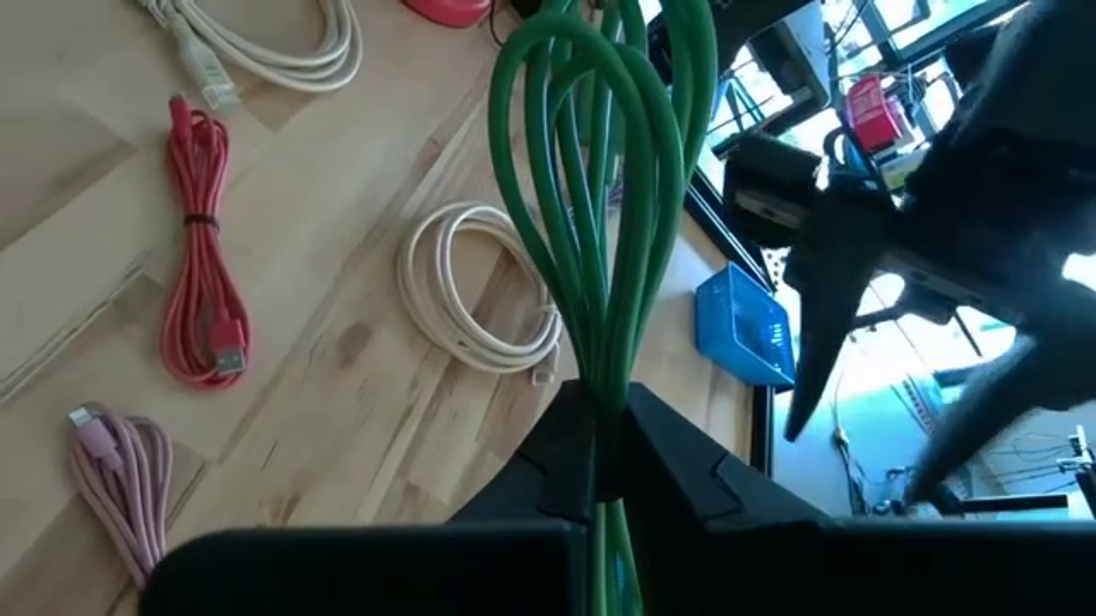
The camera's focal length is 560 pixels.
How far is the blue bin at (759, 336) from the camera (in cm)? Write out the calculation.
Real size ≈ 13.6 cm
Edge pixels: (744, 272), (744, 380)
Size in the image = 380 - 272 = 108 px
Distance = focal length · real size / size in the image = 560 · 13.6 / 108 = 70.5 cm
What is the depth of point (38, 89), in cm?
27.7
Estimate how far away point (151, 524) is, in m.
0.25
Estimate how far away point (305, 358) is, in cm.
33.1
